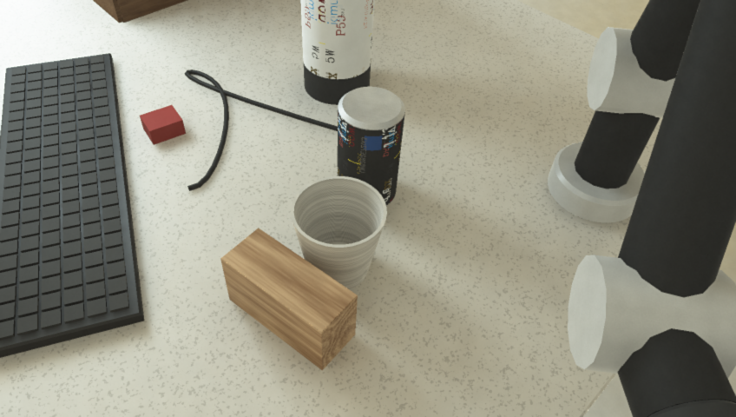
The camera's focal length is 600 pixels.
**Question:** How far away does the can at [371, 138] sit from the point where this was shot (centimetres)?
**Answer:** Approx. 57.1cm.

**Question:** How far away does the spot at pixel [226, 188] sit from the point where this was shot (centimetres)?
**Answer:** Approx. 66.5cm.

**Question:** How far away does the cup at [339, 223] sit from the point where this was shot (centimetres)?
**Answer:** Approx. 60.0cm.

**Question:** How far away does the block at [162, 124] sit from the point where this was shot (centimetres)?
**Answer:** Approx. 70.1cm.

**Question:** How far away does the spot at pixel [100, 91] sit from the point where this was shot (centimetres)?
**Answer:** Approx. 74.5cm.

